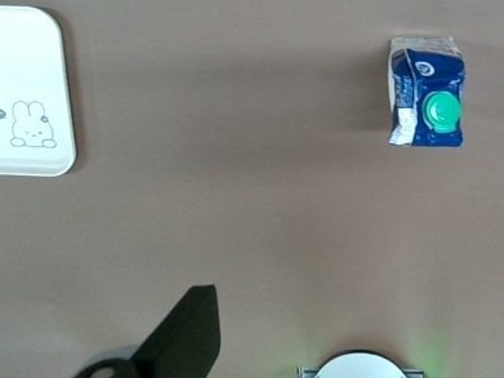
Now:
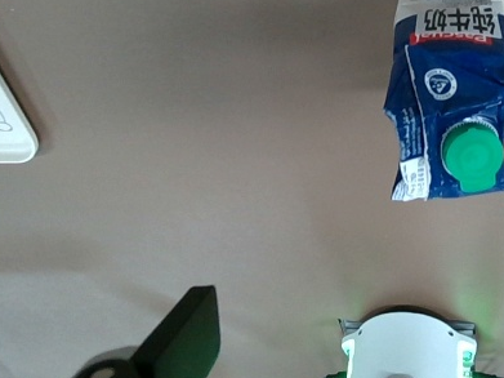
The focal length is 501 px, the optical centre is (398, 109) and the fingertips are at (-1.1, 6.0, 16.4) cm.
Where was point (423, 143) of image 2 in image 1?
[413, 98]
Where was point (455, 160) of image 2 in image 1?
[432, 108]
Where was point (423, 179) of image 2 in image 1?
[412, 124]
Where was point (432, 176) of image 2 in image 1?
[417, 121]
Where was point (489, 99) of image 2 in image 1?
[452, 78]
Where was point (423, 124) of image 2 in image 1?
[415, 85]
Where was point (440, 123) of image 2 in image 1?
[423, 91]
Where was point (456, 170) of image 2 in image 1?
[433, 116]
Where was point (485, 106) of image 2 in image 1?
[450, 82]
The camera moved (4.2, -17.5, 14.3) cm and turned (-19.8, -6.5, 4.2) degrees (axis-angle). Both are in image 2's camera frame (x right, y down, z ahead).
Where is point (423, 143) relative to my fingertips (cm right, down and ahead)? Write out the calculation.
Same point in image 1: (413, 98)
Lens distortion: small
Corrected for the turn = (413, 98) rotated by (19.8, 6.5, -4.2) degrees = (466, -88)
Parallax in y = -88 - 143 = -231 px
Pixels from centre = -88 - 109 = -197 px
Depth = (focal length * move down - pixels from centre * move ahead) / parallax = (501 * (-17.5) - (-197) * 14.3) / (-231) = (-8767.5 - (-2817.1)) / (-231) = -5950.4 / (-231) = 25.8 cm
Right of the camera = (x - centre x) * depth / focal length = (423 - 398) * 25.8 / 501 = 1.3 cm
Down from the camera = (y - centre y) * depth / focal length = (143 - 109) * 25.8 / 501 = 1.8 cm
Offset = (right, down, depth) - fingertips = (1.3, 1.8, 25.8) - (-1.1, 6.0, 16.4) = (2.4, -4.2, 9.4) cm
Would closing now pinch that exact spot? no
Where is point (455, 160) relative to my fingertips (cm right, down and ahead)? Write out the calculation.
Same point in image 1: (432, 108)
Lens distortion: small
Corrected for the turn = (432, 108) rotated by (19.8, 6.5, -4.2) degrees = (488, -79)
Parallax in y = -79 - 160 = -239 px
Pixels from centre = -79 - 109 = -188 px
Depth = (focal length * move down - pixels from centre * move ahead) / parallax = (501 * (-17.5) - (-188) * 14.3) / (-239) = (-8767.5 - (-2688.4)) / (-239) = -6079.1 / (-239) = 25.4 cm
Right of the camera = (x - centre x) * depth / focal length = (455 - 398) * 25.4 / 501 = 2.9 cm
Down from the camera = (y - centre y) * depth / focal length = (160 - 109) * 25.4 / 501 = 2.6 cm
Offset = (right, down, depth) - fingertips = (2.9, 2.6, 25.4) - (-1.1, 6.0, 16.4) = (4.0, -3.4, 9.0) cm
Would closing now pinch that exact spot? no
